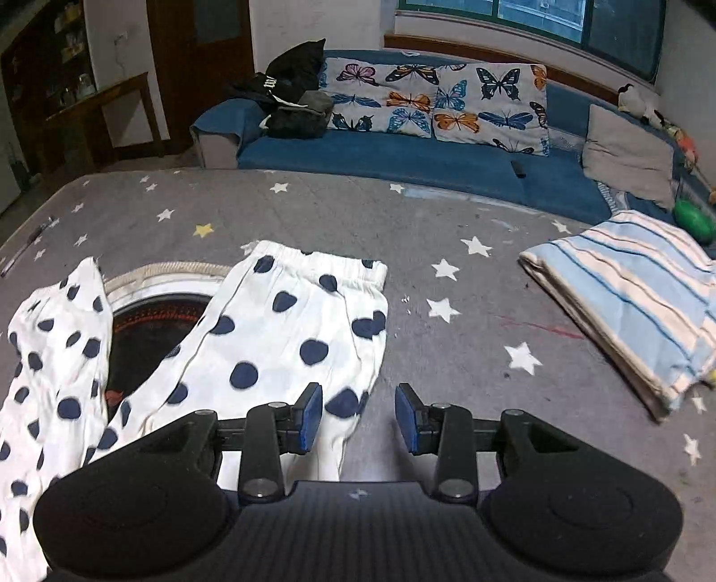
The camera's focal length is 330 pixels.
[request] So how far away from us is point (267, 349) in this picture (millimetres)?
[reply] 215 millimetres from the camera.
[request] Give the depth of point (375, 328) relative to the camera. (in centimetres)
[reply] The depth is 21.9 centimetres.
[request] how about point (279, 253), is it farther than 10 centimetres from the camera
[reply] yes
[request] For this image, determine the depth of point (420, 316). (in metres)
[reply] That's 0.237 metres.
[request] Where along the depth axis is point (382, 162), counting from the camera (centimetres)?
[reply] Roughly 111.8 centimetres from the viewpoint.
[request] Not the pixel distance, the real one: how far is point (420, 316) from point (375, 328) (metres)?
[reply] That's roughly 0.038 metres.
